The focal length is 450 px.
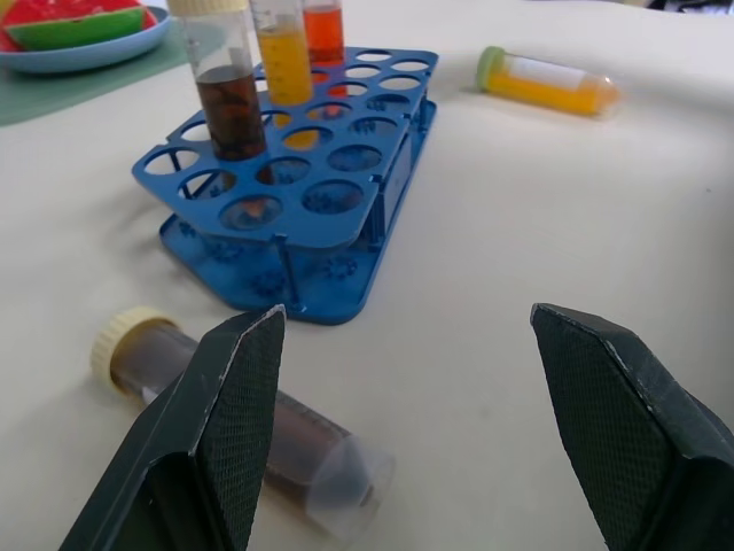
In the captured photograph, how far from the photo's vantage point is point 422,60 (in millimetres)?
329

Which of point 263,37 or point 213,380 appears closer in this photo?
point 213,380

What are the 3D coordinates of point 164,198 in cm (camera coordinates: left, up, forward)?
(9.6, 3.8, 21.2)

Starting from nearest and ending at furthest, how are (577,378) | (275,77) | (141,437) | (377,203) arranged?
(141,437)
(577,378)
(377,203)
(275,77)

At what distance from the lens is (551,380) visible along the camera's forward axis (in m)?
0.097

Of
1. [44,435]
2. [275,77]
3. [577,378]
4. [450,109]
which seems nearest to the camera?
[577,378]

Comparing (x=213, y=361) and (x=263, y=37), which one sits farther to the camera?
(x=263, y=37)

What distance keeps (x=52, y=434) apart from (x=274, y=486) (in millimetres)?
98

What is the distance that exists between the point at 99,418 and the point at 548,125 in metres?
0.335

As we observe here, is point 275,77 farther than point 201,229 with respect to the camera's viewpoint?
Yes

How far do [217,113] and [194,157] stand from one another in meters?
0.041

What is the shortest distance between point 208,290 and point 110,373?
0.066 metres

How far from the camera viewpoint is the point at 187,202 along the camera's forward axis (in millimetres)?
207

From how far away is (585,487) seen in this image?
0.081 m

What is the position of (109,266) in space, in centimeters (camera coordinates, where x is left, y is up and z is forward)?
(14.1, 0.6, 24.6)

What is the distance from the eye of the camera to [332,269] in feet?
0.744

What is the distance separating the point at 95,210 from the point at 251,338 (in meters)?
0.260

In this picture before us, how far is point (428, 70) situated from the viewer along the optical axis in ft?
1.017

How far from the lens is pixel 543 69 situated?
0.352 metres

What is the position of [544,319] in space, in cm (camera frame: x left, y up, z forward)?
(-3.8, -0.9, 9.7)

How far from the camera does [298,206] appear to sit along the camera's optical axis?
199 mm

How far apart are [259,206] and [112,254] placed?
0.106 m

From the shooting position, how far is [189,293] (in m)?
0.227
